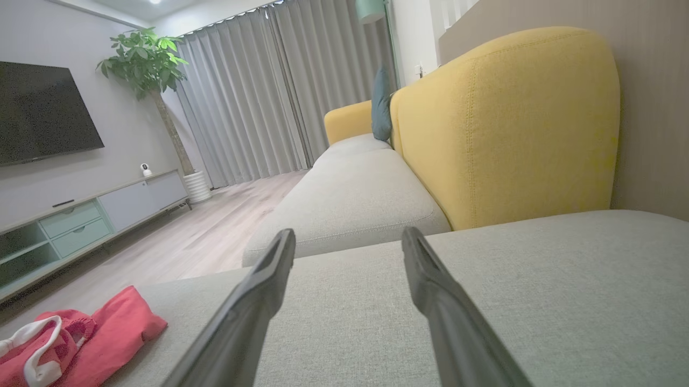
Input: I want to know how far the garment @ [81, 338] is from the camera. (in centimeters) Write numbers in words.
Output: Thirty-two centimetres
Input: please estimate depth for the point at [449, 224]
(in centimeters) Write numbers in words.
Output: Sixty-six centimetres
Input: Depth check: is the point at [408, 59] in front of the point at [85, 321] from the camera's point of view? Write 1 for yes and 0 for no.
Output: 0
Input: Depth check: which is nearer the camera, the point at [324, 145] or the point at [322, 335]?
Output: The point at [322, 335]
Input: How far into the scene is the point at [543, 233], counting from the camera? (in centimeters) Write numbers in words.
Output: Thirty-nine centimetres
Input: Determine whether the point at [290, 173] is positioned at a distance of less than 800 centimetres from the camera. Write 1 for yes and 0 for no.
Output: 1
